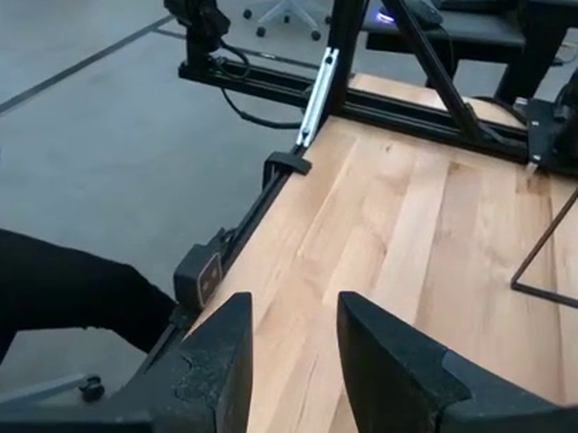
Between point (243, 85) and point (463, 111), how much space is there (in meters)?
0.358

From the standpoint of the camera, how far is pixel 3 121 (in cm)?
224.1

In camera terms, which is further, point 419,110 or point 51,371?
point 51,371

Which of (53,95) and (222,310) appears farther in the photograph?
(53,95)

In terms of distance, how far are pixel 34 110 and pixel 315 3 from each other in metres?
2.403

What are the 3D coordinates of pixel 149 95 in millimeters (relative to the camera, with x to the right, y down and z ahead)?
(-784, -678, 2560)

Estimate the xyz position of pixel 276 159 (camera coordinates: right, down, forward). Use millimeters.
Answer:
(-19, -78, 637)

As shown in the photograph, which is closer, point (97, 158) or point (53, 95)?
point (97, 158)

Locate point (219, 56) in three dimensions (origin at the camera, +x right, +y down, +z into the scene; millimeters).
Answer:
(-124, -284, 818)

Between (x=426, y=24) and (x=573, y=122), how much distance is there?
37.2 centimetres

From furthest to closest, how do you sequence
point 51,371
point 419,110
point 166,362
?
point 51,371
point 419,110
point 166,362

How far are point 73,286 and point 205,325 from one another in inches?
28.68

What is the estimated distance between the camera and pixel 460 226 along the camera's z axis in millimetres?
583

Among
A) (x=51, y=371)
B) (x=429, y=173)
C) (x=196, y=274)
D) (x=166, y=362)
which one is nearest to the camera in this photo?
(x=166, y=362)

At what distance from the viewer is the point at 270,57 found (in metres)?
3.012

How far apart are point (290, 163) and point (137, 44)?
286.7 cm

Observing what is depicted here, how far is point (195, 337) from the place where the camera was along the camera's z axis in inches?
3.02

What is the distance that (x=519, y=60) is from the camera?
97.2cm

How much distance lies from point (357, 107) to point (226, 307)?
0.706m

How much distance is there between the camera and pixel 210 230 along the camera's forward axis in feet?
5.880

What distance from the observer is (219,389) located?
60 millimetres

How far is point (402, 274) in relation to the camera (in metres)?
0.510

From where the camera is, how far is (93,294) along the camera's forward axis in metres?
0.749
